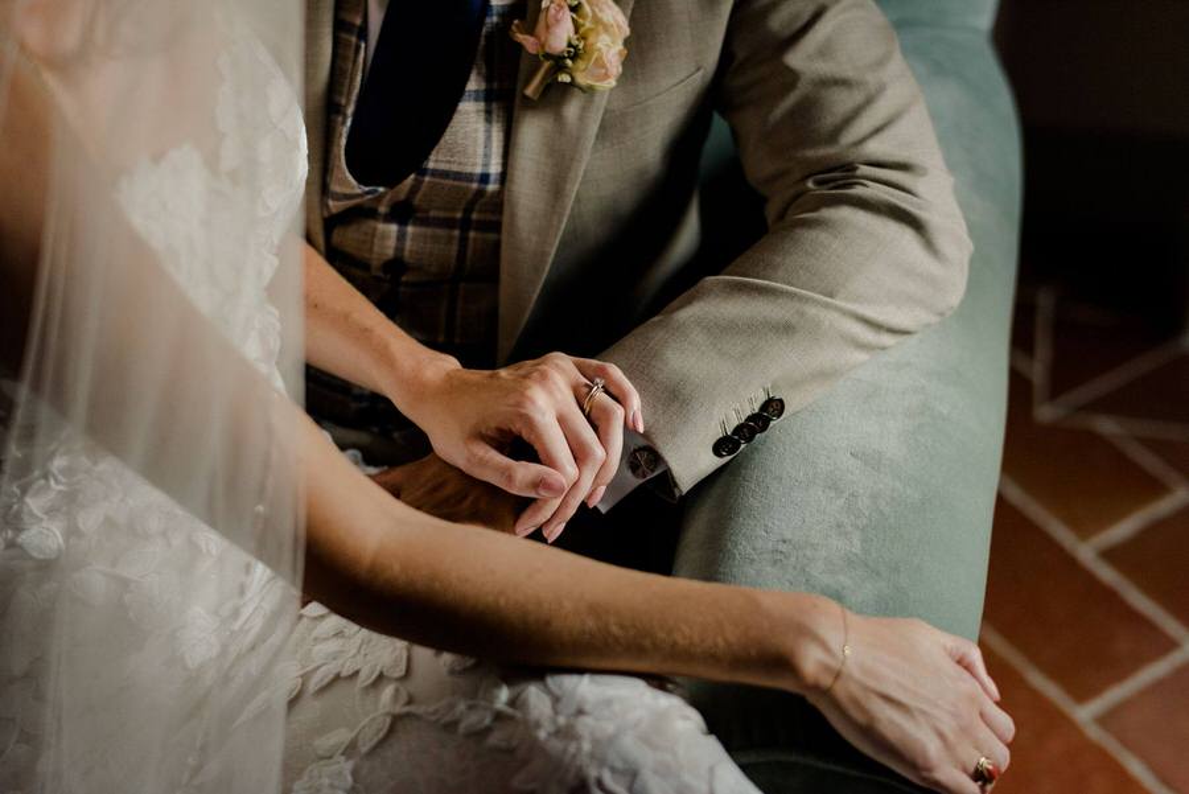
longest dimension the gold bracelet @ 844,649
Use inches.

~2.1 in

